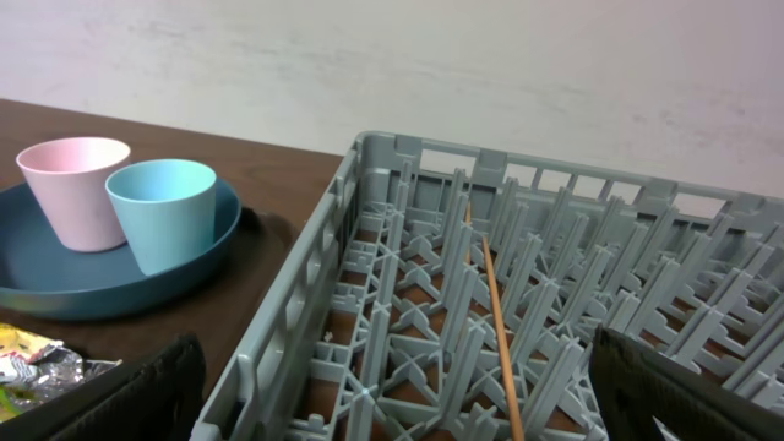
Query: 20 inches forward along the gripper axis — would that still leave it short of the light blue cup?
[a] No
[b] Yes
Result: a
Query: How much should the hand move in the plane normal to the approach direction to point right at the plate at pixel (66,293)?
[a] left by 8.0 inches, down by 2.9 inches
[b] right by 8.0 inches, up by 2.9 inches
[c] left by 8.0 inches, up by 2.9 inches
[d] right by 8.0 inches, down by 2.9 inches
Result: a
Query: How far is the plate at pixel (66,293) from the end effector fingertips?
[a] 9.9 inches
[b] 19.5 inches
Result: a
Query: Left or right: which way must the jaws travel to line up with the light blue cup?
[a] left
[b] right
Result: a
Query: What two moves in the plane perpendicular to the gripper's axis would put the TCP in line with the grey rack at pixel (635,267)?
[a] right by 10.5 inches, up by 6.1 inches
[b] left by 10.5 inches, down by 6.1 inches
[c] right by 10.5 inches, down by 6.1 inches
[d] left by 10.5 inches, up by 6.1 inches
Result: c
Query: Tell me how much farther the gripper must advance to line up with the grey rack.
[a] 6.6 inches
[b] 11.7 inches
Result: b
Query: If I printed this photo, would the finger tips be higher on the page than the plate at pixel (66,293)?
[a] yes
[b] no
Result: b
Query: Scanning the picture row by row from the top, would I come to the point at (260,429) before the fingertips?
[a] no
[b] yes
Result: a
